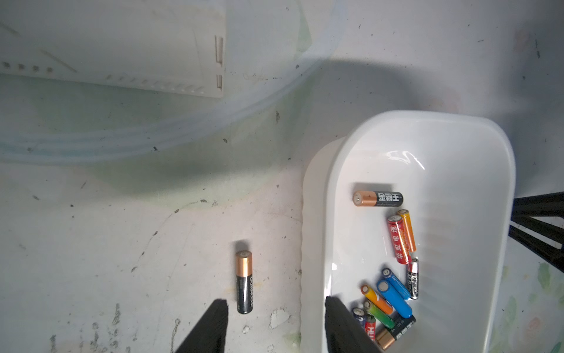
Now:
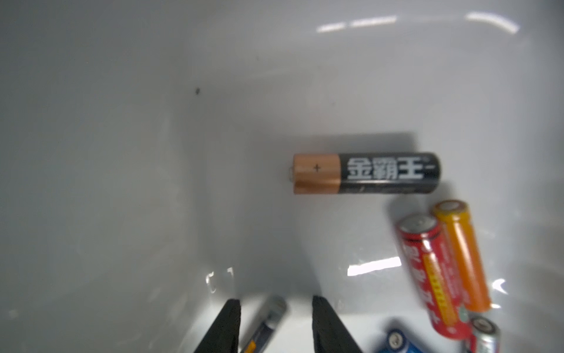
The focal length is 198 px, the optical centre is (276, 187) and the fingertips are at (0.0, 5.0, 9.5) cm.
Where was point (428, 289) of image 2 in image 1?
[399, 244]
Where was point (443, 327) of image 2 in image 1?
[402, 259]
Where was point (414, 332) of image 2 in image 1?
[391, 267]
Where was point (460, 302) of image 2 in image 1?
[407, 248]
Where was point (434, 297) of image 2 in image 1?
[400, 246]
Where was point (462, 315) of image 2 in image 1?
[408, 254]
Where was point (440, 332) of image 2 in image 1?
[400, 262]
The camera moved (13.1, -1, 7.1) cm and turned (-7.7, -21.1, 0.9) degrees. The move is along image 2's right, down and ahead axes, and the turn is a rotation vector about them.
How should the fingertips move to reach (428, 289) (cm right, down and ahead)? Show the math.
Match in image 1: (399, 244)
Lens distortion: small
Without the rotation = (399, 244) rotated by (7.7, 21.1, -0.9) degrees = (531, 229)
Disparity in x = 531 - 428 = 103 px
Pixels from centre = 531 - 276 = 255 px
Depth = (focal length * move right - pixels from centre * move ahead) / disparity = (198 * 13.1 - 255 * 7.1) / 103 = (2593.8 - 1810.5) / 103 = 783.3 / 103 = 7.6 cm
Right of the camera ≈ 5.9 cm
Down from the camera ≈ 3.6 cm
From the fingertips = (right, down, depth) - fingertips = (5.9, 3.6, 7.6) - (0.0, 5.0, 9.5) = (5.9, -1.4, -1.9) cm
Between the fingers? no
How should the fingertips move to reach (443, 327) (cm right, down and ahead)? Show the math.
Match in image 1: (402, 259)
Lens distortion: small
Without the rotation = (402, 259) rotated by (7.7, 21.1, -0.9) degrees = (534, 249)
Disparity in x = 534 - 443 = 91 px
Pixels from centre = 534 - 276 = 258 px
Depth = (focal length * move right - pixels from centre * move ahead) / disparity = (198 * 13.1 - 258 * 7.1) / 91 = (2593.8 - 1831.8) / 91 = 762 / 91 = 8.4 cm
Right of the camera ≈ 7.1 cm
Down from the camera ≈ 5.5 cm
From the fingertips = (right, down, depth) - fingertips = (7.1, 5.5, 8.4) - (0.0, 5.0, 9.5) = (7.1, 0.5, -1.1) cm
Between the fingers? no
